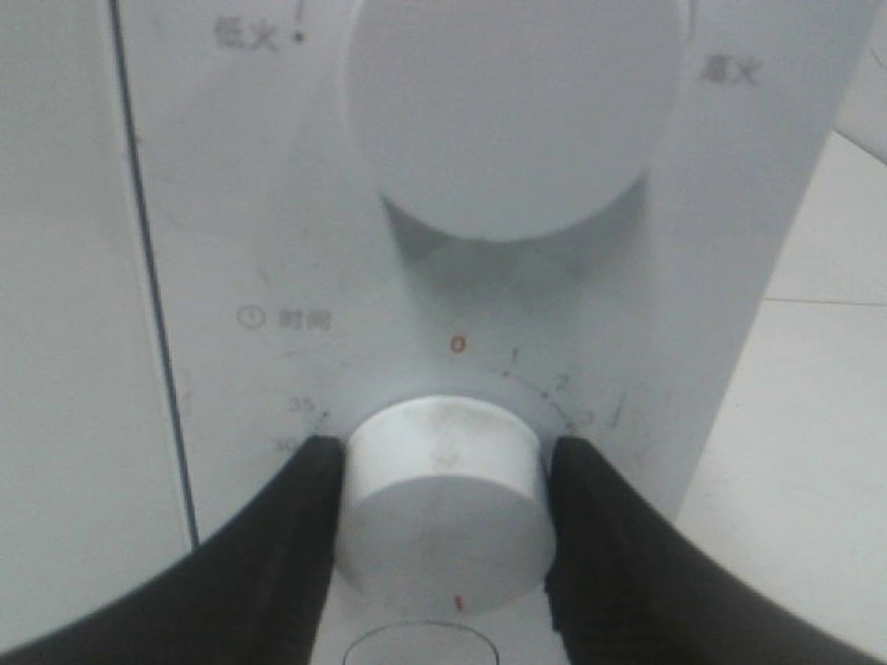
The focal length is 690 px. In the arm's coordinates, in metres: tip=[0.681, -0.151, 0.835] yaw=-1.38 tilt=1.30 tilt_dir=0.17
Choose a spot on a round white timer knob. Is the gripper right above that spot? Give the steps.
Round white timer knob: pixel (442, 499)
Spot straight below the gripper: (444, 488)
Gap right in the picture ≈ -0.001 m
Gap up in the picture ≈ -0.011 m
Picture right, in the arm's axes = (cos(yaw), sin(yaw)) = (cos(-1.38), sin(-1.38)) = (0.190, -0.982)
Picture up, in the arm's axes = (-sin(yaw), cos(yaw)) = (0.982, 0.190)
Move = gap right × picture right + gap up × picture up = -0.001 × (0.190, -0.982) + (-0.011) × (0.982, 0.190) = (-0.011, -0.001) m
Goal = tip + move = (0.681, -0.151) + (-0.011, -0.001) = (0.670, -0.152) m
Distance to move = √((-0.011)² + (-0.001)²) = 0.011 m
Lined up (within 0.02 m)? 0.011 < 0.02, so yes
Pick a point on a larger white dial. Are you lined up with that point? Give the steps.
Larger white dial: pixel (513, 99)
Spot straight below the gripper: (444, 488)
Gap right in the picture ≈ 0.001 m
Gap up in the picture ≈ -0.005 m, ignoring height (the point only appears above the landing spot because of the viewpoint)
Picture right, in the arm's axes = (cos(yaw), sin(yaw)) = (cos(-1.38), sin(-1.38)) = (0.190, -0.982)
Picture up, in the arm's axes = (-sin(yaw), cos(yaw)) = (0.982, 0.190)
Move = gap right × picture right + gap up × picture up = 0.001 × (0.190, -0.982) + (-0.005) × (0.982, 0.190) = (-0.005, -0.002) m
Goal = tip + move = (0.681, -0.151) + (-0.005, -0.002) = (0.676, -0.153) m
Distance to move = √((-0.005)² + (-0.002)²) = 0.005 m
Lined up (within 0.02 m)? 0.005 < 0.02, so yes
